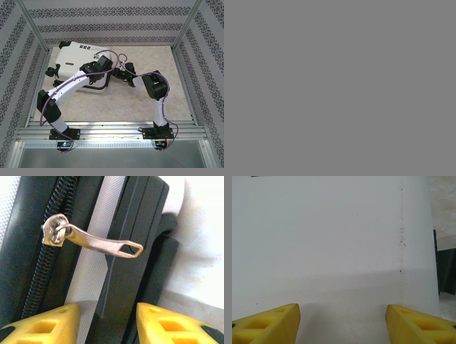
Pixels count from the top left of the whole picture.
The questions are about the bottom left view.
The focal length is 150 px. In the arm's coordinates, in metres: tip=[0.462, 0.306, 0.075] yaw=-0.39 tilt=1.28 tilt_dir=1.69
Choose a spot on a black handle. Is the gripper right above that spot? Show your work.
Black handle: pixel (136, 236)
Spot straight below the gripper: (108, 310)
Offset right in the image ≈ 0.035 m
Offset up in the image ≈ 0.034 m
Image right, in the arm's axes = (cos(yaw), sin(yaw)) = (cos(-0.39), sin(-0.39)) = (0.925, -0.380)
Image up, in the arm's axes = (-sin(yaw), cos(yaw)) = (0.380, 0.925)
Move = offset right * image right + offset up * image up = 0.035 * (0.925, -0.380) + 0.034 * (0.380, 0.925) = (0.045, 0.018) m
New position = tip + move = (0.462, 0.306) + (0.045, 0.018) = (0.507, 0.324) m
Distance to move = sqrt(0.045^2 + 0.018^2) = 0.048 m
Lined up (within 0.02 m)? 0.048 >= 0.02, so no
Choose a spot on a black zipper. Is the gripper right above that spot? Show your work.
Black zipper: pixel (47, 270)
Spot straight below the gripper: (108, 310)
Offset right in the image ≈ 0.013 m (as if seen from straight overhead; perspective puts the point's pixel left of the landing spot)
Offset up in the image ≈ 0.012 m
Image right, in the arm's axes = (cos(yaw), sin(yaw)) = (cos(-0.39), sin(-0.39)) = (0.925, -0.380)
Image up, in the arm's axes = (-sin(yaw), cos(yaw)) = (0.380, 0.925)
Move = offset right * image right + offset up * image up = 0.013 * (0.925, -0.380) + 0.012 * (0.380, 0.925) = (0.017, 0.006) m
New position = tip + move = (0.462, 0.306) + (0.017, 0.006) = (0.479, 0.312) m
Distance to move = sqrt(0.017^2 + 0.006^2) = 0.018 m
Lined up (within 0.02 m)? 0.018 < 0.02, so yes
